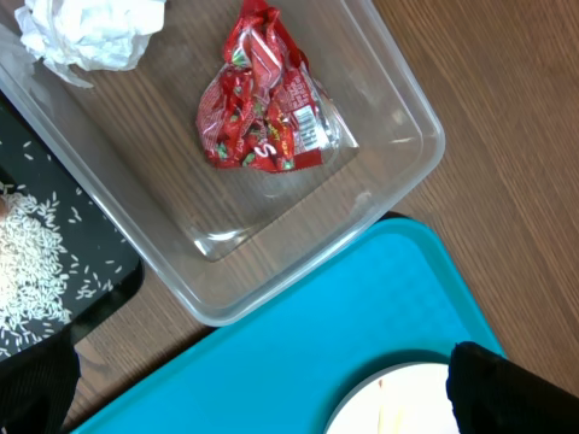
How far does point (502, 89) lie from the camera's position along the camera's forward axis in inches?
14.11

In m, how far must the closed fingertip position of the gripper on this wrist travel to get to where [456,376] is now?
0.047

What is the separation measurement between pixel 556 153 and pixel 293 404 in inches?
13.20

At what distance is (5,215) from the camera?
0.891ft

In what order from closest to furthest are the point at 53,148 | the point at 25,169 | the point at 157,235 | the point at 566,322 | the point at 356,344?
the point at 53,148
the point at 157,235
the point at 25,169
the point at 356,344
the point at 566,322

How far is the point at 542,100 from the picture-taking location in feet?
1.210

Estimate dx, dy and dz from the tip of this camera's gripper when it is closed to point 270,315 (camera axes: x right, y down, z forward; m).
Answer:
(-0.009, 0.049, 0.237)

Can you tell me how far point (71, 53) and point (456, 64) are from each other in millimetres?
300

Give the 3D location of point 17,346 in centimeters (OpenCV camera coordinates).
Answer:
(-21.2, 10.1, 28.9)

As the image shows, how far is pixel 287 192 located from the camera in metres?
0.325

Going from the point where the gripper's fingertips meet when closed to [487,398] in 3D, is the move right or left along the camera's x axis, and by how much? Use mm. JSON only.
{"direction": "right", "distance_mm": 48}

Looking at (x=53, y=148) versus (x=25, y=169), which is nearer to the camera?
(x=53, y=148)

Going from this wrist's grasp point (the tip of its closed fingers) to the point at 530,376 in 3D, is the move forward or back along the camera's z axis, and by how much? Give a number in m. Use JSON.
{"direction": "back", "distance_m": 0.019}

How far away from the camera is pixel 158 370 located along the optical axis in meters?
0.310

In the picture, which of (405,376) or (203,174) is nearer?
(203,174)

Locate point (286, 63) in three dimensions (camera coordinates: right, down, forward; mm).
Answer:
(-3, -108, 276)

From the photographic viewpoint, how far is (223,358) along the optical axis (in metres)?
0.327

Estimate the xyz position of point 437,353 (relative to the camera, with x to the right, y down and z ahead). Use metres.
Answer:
(0.138, 0.129, 0.375)

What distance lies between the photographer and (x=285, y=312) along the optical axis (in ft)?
1.097

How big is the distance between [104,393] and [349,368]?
0.692ft

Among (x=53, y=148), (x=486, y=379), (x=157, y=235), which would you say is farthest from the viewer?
(x=157, y=235)

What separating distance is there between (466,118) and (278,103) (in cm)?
17.7

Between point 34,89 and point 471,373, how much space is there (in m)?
0.242

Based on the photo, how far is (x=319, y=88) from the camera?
31.6 centimetres

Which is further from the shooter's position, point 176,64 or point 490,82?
point 490,82

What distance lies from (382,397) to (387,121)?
242mm

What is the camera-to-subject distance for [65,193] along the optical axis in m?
0.282
